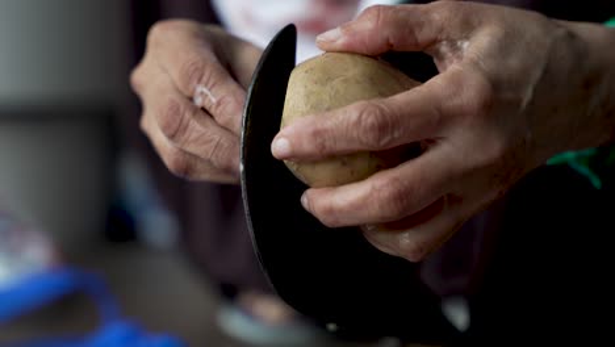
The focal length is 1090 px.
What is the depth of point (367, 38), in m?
0.468
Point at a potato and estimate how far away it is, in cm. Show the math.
Position in the image: (335, 93)
Opposite edges: (334, 185), (346, 53)
Apparent span = sqrt((346 - 334)^2 + (185 - 53)^2) = 133 px
Physical span ≈ 5.8 cm
Depth = focal length * physical span / apparent span = 1090 * 5.8 / 133 = 47.5 cm
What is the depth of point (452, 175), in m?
0.455
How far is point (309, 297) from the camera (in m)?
0.493
